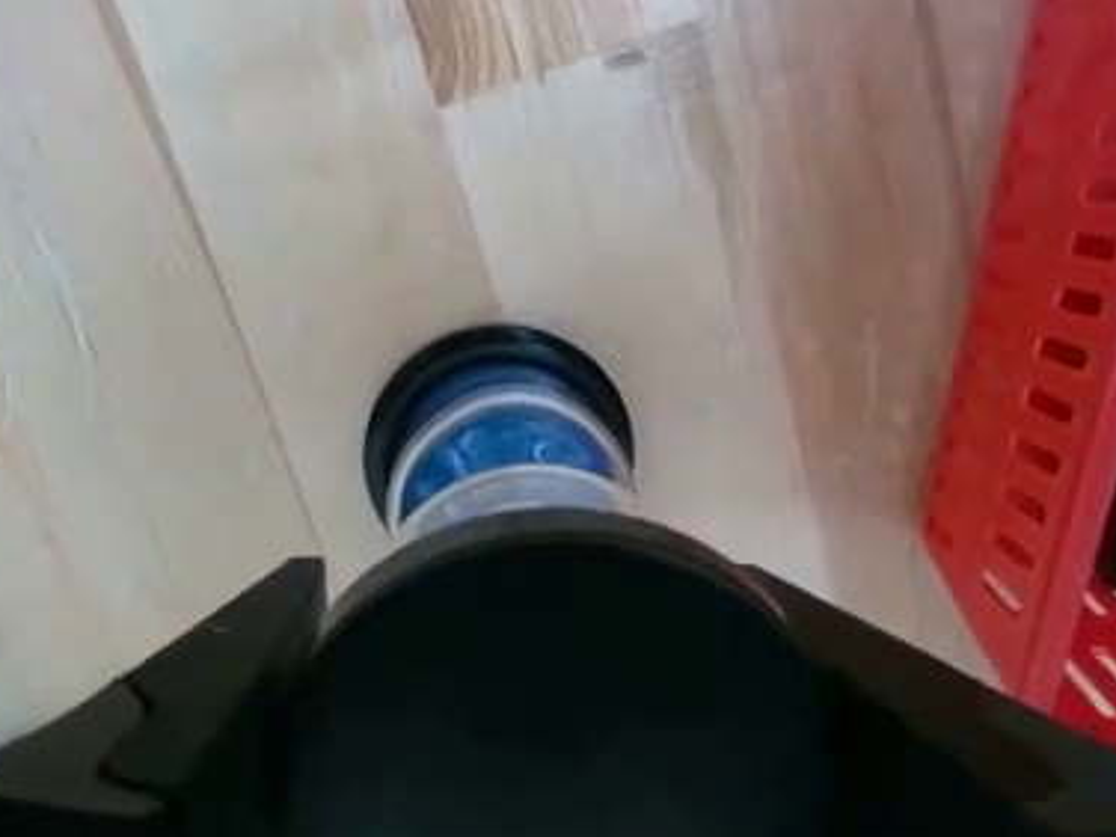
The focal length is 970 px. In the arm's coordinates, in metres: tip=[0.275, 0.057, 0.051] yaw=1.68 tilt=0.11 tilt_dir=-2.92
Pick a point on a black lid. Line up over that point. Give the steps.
Black lid: pixel (559, 776)
Where the gripper would land: (526, 605)
Error right in the image: about -0.001 m
Error up in the image: about 0.002 m
Image right, in the arm's axes = (cos(yaw), sin(yaw)) = (cos(1.68), sin(1.68)) = (-0.109, 0.994)
Image up, in the arm's axes = (-sin(yaw), cos(yaw)) = (-0.994, -0.109)
Move = error right * image right + error up * image up = -0.001 * (-0.109, 0.994) + 0.002 * (-0.994, -0.109) = (-0.002, -0.001) m
Target = tip + move = (0.275, 0.057) + (-0.002, -0.001) = (0.273, 0.056) m
Length of the move = sqrt((-0.002)^2 + (-0.001)^2) = 0.002 m
Lined up already (within 0.02 m)? 0.002 < 0.02, so yes
